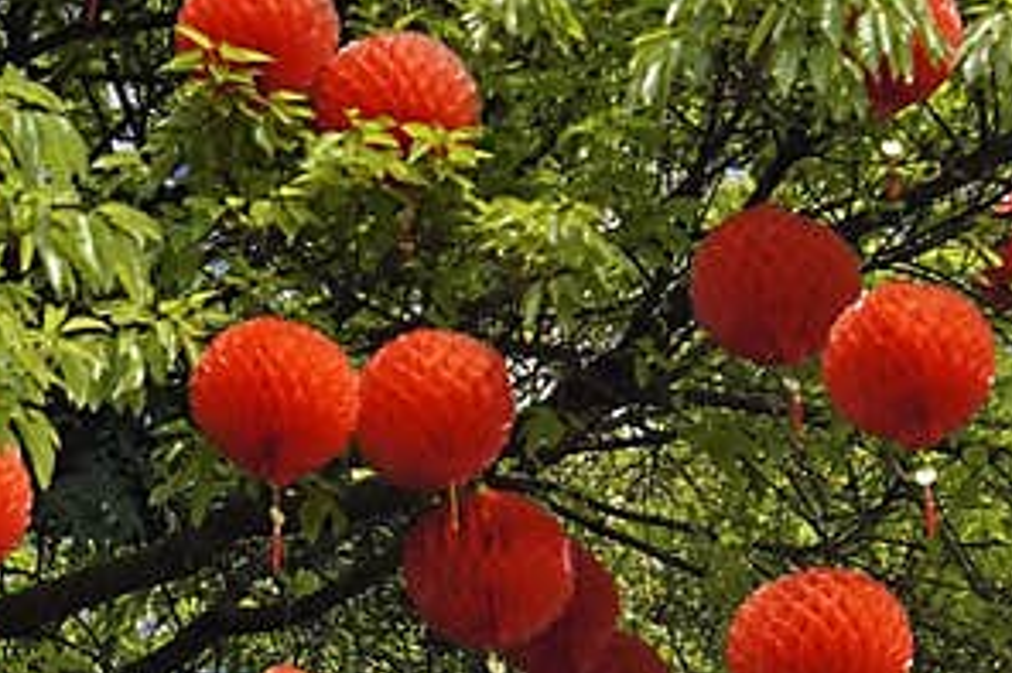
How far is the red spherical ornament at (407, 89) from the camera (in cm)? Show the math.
Edges: (314, 90), (480, 98)
Actual size ≈ 38.4 cm
Size in pixels = √((480 − 314)² + (98 − 90)²) = 166 px
Focal length ≈ 7640 px
Distance = focal length × actual size / size in pixels = 7640 × 38.4 / 166 = 1767.3 cm
